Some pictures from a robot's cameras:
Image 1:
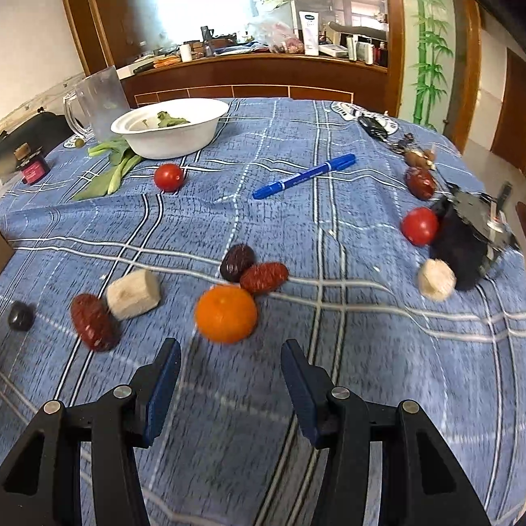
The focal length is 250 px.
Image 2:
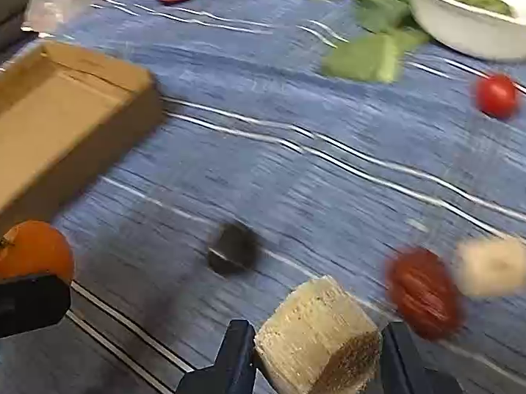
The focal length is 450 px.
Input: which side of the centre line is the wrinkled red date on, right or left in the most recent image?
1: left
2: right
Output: 2: right
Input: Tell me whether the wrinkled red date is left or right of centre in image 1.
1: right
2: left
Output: 2: left
